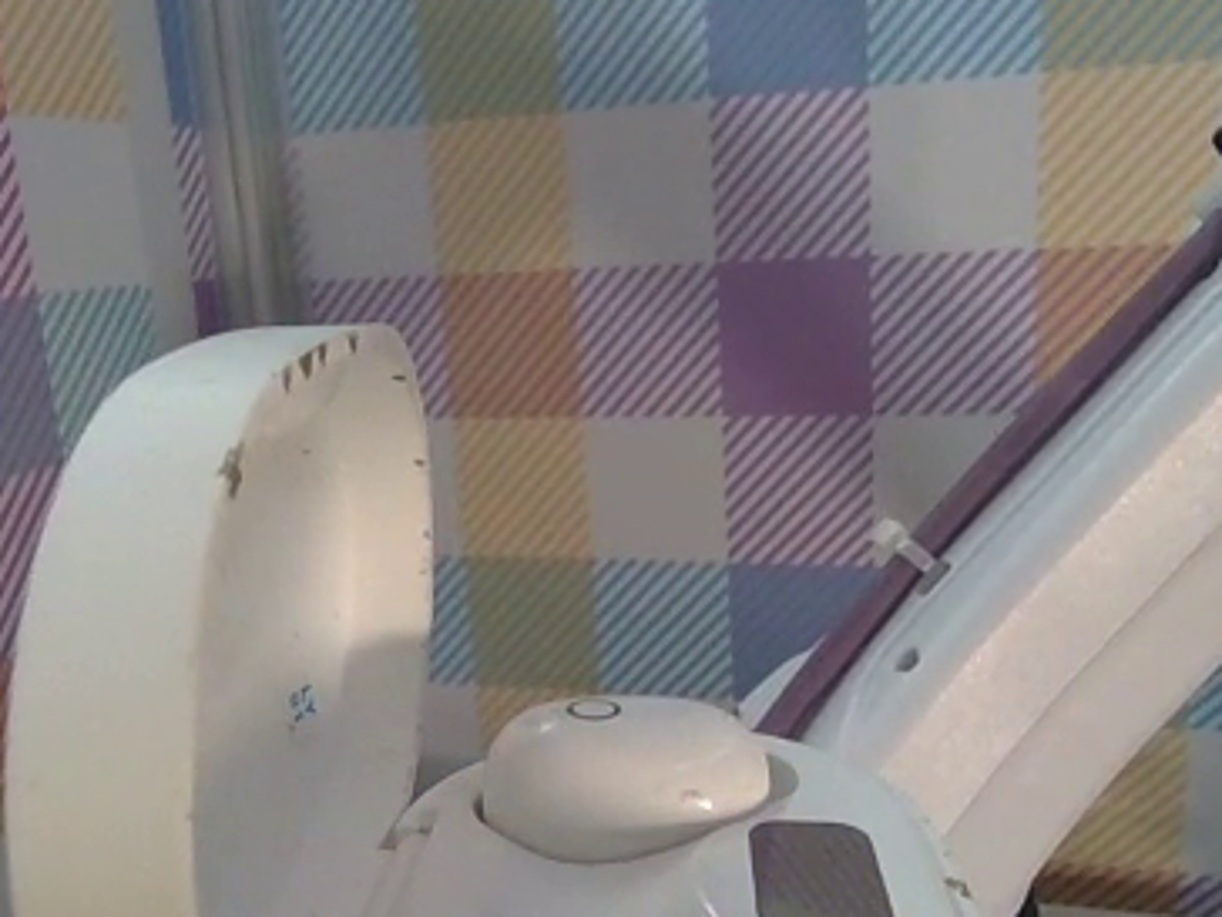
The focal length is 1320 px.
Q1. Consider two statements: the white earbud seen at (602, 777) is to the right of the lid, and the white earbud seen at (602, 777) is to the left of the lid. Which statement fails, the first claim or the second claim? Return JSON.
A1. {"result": "the second claim"}

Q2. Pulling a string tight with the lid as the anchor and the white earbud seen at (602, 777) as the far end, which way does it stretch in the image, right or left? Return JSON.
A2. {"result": "right"}

